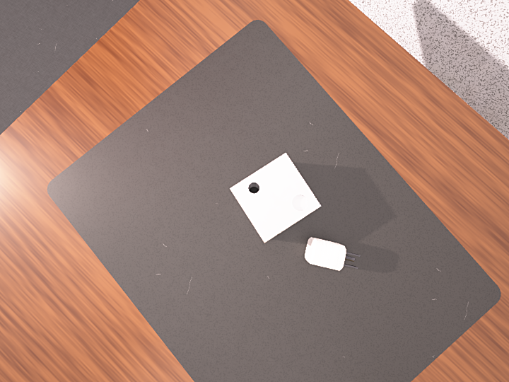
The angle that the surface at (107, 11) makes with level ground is 0 deg.
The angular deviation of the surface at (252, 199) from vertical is 90 deg.
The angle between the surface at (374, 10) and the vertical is 0 deg.
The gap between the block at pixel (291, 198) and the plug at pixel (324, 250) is 2.8 cm.
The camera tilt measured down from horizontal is 86 deg.
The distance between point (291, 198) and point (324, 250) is 6.4 cm.
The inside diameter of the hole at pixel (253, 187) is 1.1 cm.
